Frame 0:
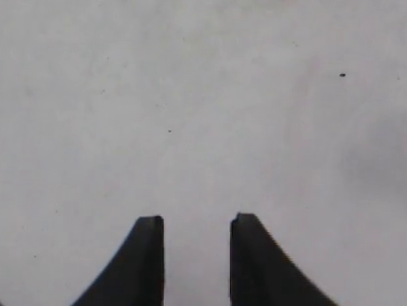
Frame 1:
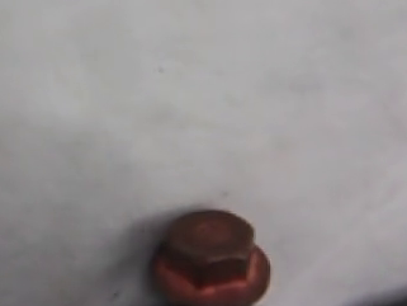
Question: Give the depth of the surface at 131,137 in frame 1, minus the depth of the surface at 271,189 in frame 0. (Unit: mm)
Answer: -208 mm

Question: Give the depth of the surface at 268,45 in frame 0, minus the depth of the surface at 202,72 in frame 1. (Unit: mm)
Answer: 198 mm

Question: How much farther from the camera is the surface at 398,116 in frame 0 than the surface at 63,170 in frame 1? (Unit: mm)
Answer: 198 mm

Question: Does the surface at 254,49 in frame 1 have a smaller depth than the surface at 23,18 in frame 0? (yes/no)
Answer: Yes

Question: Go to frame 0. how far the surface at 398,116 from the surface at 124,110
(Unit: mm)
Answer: 176 mm

